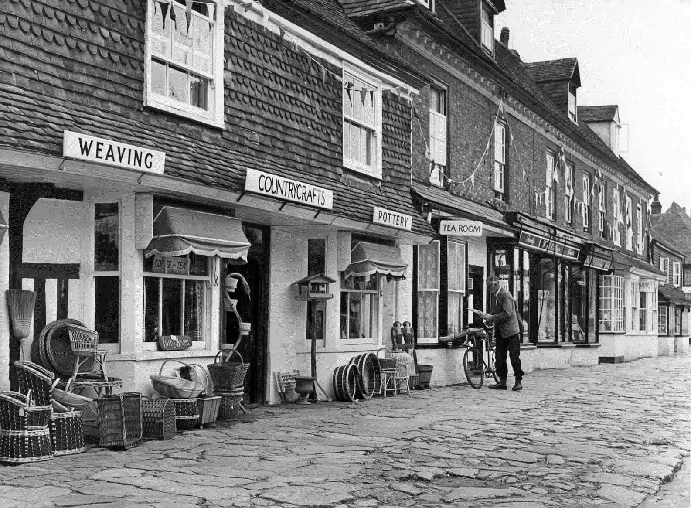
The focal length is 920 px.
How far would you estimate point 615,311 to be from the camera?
3061 centimetres

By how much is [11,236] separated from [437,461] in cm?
436

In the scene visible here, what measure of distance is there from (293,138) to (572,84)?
1904 centimetres

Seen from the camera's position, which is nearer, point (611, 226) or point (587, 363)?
point (587, 363)

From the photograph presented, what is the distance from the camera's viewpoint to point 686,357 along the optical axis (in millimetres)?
37875

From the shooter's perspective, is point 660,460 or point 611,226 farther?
point 611,226

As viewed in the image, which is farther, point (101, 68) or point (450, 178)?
point (450, 178)

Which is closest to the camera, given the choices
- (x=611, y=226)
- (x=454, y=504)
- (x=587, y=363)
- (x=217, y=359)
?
(x=454, y=504)

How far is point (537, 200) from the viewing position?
23844 millimetres

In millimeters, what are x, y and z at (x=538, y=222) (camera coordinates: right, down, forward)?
(4517, -746, 21594)

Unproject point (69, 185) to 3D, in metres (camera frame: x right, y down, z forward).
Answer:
(-2.67, -0.66, 8.91)

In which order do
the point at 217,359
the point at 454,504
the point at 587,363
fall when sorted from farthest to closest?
the point at 587,363, the point at 217,359, the point at 454,504

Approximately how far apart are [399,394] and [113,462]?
723 cm

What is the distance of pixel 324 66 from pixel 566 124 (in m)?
14.1

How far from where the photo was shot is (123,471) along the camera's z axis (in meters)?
7.13

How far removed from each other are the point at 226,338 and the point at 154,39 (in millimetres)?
3896

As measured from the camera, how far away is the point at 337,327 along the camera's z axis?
1331cm

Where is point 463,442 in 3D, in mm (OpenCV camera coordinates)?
(1171, 1873, 9164)

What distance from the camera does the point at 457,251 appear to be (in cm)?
1758

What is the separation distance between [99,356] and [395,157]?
7.40 m

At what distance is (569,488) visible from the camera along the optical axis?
7.06 metres

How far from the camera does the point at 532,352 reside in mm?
21688

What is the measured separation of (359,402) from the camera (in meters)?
12.8
